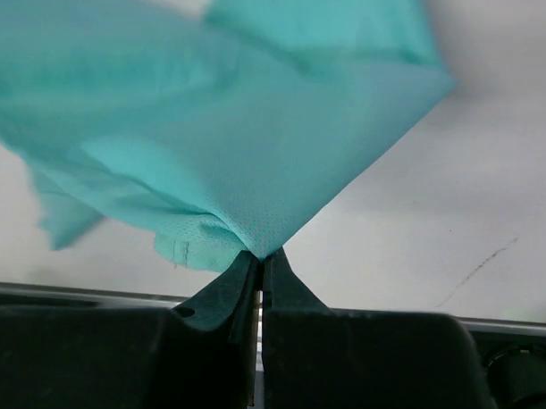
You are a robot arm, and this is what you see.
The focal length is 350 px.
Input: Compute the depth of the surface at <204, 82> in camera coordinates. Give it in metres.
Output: 0.333 meters.
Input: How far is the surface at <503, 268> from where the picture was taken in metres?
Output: 0.317 meters.
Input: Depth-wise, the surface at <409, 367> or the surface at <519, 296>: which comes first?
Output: The surface at <409, 367>.
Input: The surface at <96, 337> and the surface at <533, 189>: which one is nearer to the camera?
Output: The surface at <96, 337>.
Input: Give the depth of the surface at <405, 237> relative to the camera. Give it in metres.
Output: 0.333 meters.
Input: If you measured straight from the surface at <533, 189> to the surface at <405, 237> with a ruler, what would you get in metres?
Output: 0.112 meters.
